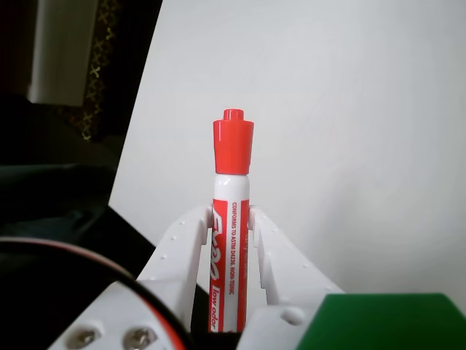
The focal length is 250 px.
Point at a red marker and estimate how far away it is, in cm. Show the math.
Position in the image: (231, 131)
Opposite edges: (213, 220), (247, 221)
Size in pixels = √((247 − 213)² + (221 − 220)²) = 34 px
True size ≈ 1.9 cm
Depth = focal length × true size / size in pixels = 250 × 1.9 / 34 = 14.0 cm
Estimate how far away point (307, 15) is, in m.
0.248
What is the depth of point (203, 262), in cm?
36.8
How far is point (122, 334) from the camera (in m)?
0.061
